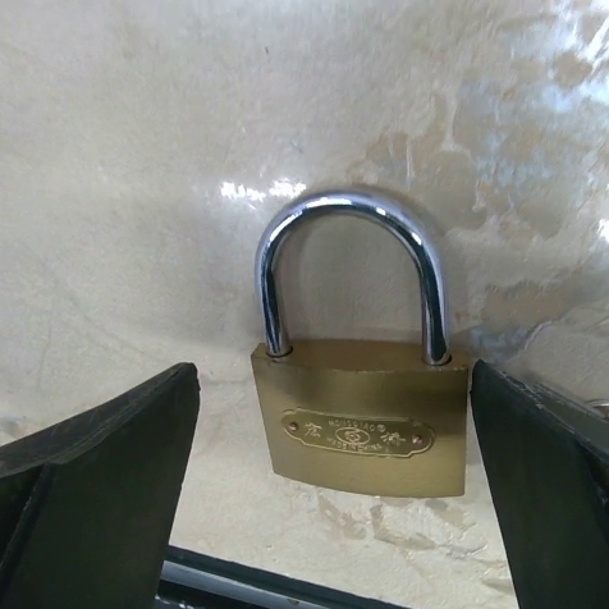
Query: How far away from the viewer does the tabletop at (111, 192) sit?
Result: The depth is 6.2 in.
Query: From the camera, how far is the brass padlock?
Result: 6.1 in from the camera.
Query: Planning a pinch grasp: is the brass padlock narrower than the 4 in finger gap? Answer yes or no.
Result: Yes
